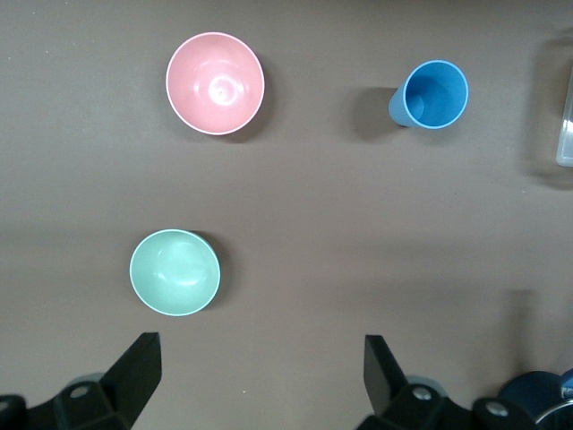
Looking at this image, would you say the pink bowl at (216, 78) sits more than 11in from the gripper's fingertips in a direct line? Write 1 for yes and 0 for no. 1
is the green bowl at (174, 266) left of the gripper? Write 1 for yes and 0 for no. 1
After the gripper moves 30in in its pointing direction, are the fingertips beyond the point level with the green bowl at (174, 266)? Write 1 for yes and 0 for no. 1
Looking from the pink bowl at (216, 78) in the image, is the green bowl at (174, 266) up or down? down
